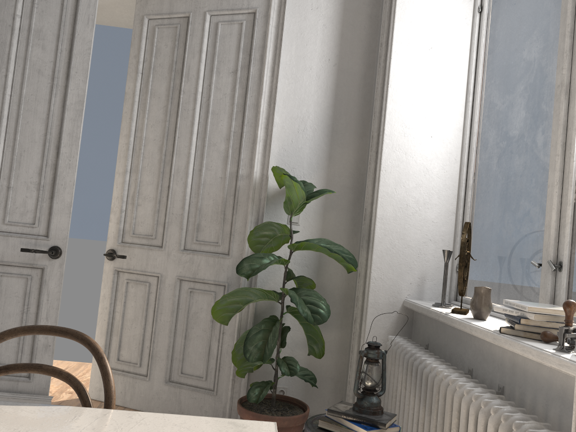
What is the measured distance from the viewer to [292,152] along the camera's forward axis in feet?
10.3

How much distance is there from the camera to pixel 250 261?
2.61m

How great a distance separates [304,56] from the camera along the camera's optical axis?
125 inches

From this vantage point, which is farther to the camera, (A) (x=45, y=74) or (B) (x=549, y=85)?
(A) (x=45, y=74)

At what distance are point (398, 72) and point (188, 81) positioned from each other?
4.58 ft

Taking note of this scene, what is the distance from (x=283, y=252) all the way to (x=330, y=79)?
3.76ft

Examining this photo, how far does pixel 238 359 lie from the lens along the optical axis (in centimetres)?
293

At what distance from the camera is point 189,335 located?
3.21m

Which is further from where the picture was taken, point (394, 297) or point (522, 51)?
point (394, 297)

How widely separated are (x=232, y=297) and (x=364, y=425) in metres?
1.27

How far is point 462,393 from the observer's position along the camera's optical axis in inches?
68.6

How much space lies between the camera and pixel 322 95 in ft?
10.4

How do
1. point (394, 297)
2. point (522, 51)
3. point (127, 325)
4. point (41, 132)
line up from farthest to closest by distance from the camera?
point (127, 325)
point (41, 132)
point (394, 297)
point (522, 51)

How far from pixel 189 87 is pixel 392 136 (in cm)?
141

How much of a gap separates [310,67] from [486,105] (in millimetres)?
1107

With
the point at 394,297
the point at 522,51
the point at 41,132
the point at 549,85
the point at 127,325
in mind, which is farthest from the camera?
the point at 127,325

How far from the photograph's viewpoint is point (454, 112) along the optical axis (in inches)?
113

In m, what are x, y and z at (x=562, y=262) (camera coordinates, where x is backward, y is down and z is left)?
(-1.87, 0.16, -1.03)

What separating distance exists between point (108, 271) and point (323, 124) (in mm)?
1767

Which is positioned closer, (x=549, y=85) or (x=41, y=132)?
(x=549, y=85)

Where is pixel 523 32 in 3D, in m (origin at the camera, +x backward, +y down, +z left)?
(-2.39, -0.90, -1.13)

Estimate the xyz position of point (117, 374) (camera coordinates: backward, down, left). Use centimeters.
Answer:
(-333, 103, 114)

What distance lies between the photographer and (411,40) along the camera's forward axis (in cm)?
286
